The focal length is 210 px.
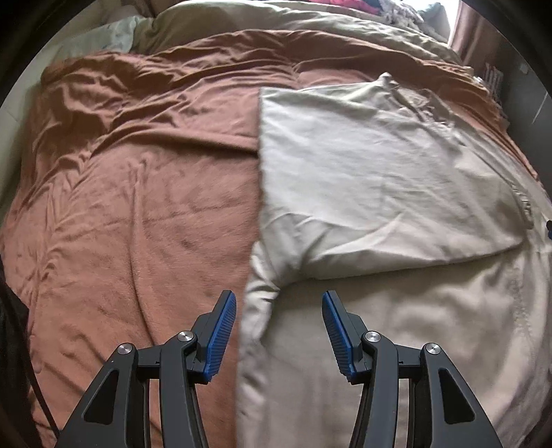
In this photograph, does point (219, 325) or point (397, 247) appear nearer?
point (219, 325)

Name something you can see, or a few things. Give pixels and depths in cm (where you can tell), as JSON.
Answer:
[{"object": "large beige jacket", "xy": [397, 192], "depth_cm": 19.4}, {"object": "brown blanket", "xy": [136, 206], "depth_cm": 19.4}, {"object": "rumpled olive duvet", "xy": [310, 25]}]

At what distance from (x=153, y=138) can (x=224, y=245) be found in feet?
0.700

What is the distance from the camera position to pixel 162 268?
0.522 ft

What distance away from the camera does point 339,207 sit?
180mm

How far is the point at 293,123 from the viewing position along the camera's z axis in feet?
0.804

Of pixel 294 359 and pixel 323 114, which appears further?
pixel 323 114

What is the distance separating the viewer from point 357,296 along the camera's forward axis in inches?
5.59

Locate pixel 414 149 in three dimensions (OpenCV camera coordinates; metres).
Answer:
(0.187, -0.105, 0.235)

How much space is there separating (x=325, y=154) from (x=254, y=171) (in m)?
0.077

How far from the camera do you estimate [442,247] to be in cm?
15.3

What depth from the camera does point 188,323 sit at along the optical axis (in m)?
0.135

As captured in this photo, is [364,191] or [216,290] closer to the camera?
[216,290]

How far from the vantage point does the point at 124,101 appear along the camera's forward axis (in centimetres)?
33.3

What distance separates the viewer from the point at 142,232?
178 millimetres

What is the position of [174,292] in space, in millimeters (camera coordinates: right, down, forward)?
(-80, 52, 148)

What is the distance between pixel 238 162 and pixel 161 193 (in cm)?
9.0

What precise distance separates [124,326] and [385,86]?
520mm
